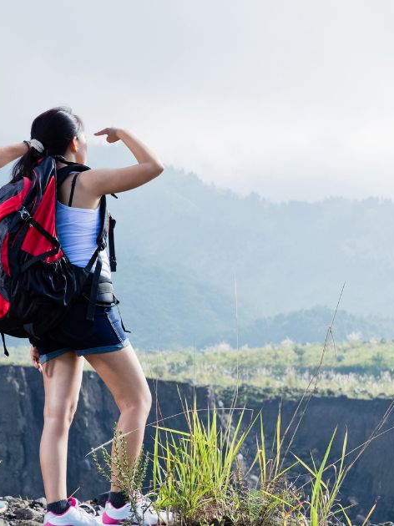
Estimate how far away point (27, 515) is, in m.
4.316
